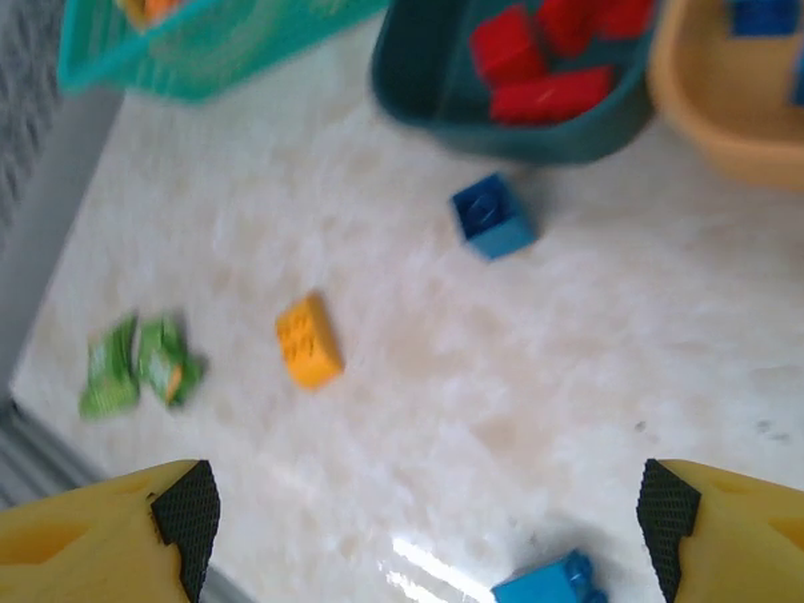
[request] Viewed upside down, would the loose blue brick located at (x=492, y=218) look lower in the photo than the loose orange-yellow brick located at (x=307, y=342)?
1. no
2. yes
[reply] 2. yes
[request] From the viewpoint of someone standing in front of the camera but facing away from the lens, on which side, left or right, does the loose orange-yellow brick located at (x=307, y=342) sit relative to the loose blue brick located at (x=492, y=218)?
1. left
2. right
[reply] 1. left
[request] If fog creeps into the image from the top edge, which of the loose blue brick located at (x=492, y=218) or the loose orange-yellow brick located at (x=307, y=342) is swallowed first?
1. the loose blue brick
2. the loose orange-yellow brick
[reply] 1. the loose blue brick
